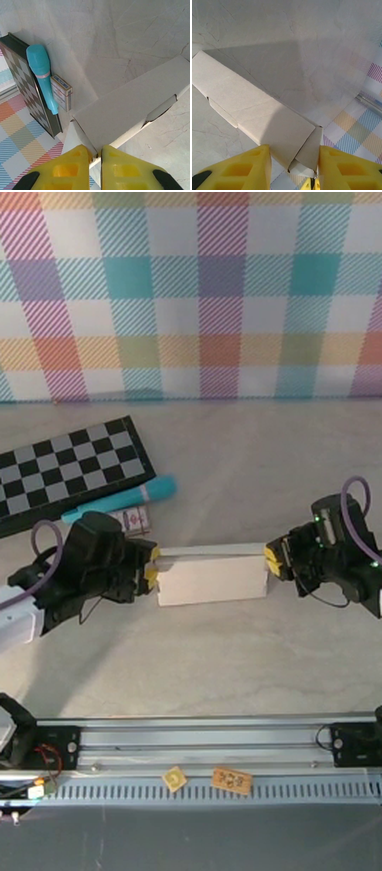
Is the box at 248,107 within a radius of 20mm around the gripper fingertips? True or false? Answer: false
